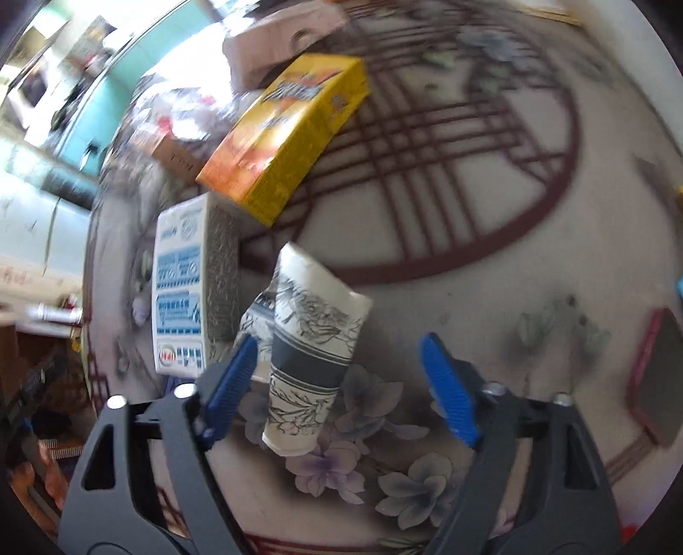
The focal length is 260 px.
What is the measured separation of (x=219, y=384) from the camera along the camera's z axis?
74mm

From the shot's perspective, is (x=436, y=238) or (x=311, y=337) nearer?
(x=311, y=337)

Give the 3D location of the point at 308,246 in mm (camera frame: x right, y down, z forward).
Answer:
(-19, -13, 162)

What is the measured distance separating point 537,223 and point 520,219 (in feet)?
0.043

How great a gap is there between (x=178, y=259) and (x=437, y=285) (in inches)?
6.04

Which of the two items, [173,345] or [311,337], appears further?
[173,345]

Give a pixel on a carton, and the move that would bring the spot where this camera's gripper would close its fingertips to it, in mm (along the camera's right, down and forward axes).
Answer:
(179, 295), offset (-96, -20, 5)

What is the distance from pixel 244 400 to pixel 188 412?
0.343 feet

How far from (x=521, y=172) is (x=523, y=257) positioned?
0.059m

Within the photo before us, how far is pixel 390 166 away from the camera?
0.159 m

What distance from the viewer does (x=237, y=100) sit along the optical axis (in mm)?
170

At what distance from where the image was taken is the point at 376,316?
14.3 centimetres

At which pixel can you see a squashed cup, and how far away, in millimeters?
(312, 359), 101 millimeters

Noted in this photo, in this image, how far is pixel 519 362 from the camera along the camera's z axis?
0.381 ft

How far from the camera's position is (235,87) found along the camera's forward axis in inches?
6.85

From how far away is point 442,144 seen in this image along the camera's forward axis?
0.503 ft

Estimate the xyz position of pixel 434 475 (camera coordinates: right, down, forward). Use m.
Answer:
(0.057, 0.125, 0.113)

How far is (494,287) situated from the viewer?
5.07 inches
